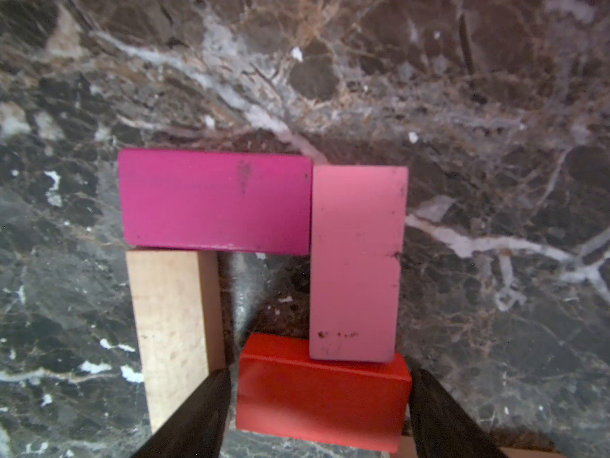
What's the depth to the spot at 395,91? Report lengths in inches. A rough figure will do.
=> 3 inches.
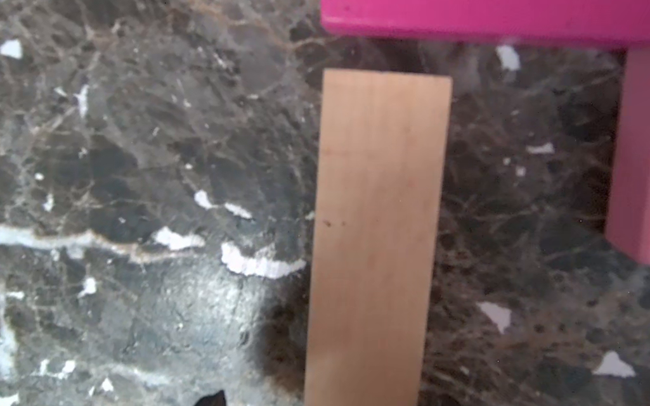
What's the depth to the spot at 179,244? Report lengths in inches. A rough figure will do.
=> 4 inches.
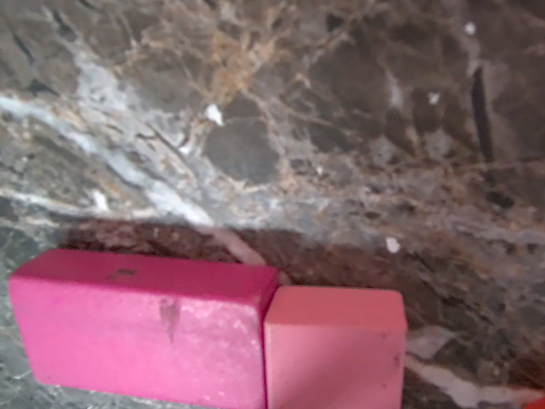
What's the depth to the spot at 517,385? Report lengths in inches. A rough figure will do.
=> 3 inches.
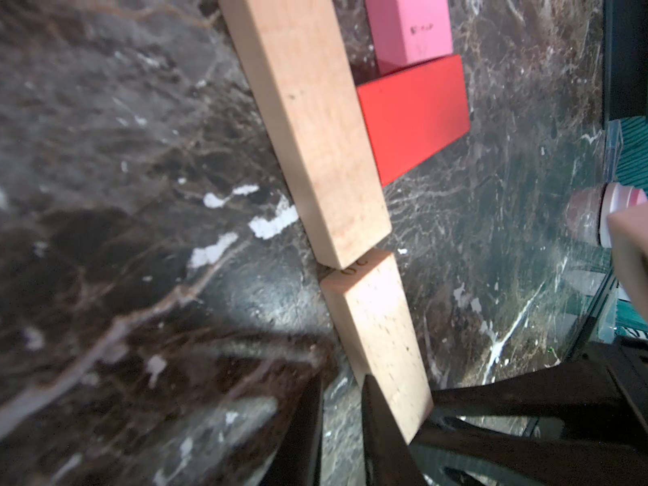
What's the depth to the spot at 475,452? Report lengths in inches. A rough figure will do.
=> 4 inches.
